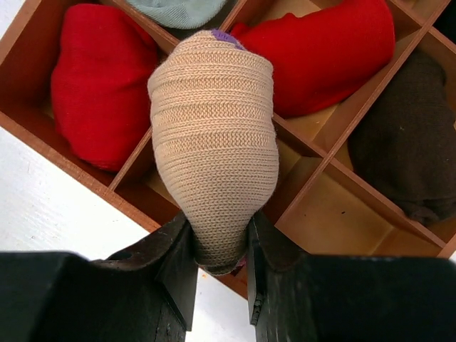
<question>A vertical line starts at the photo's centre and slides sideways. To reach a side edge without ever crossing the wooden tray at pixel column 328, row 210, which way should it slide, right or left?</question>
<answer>left</answer>
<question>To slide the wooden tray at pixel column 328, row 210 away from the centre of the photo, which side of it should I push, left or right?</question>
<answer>left</answer>
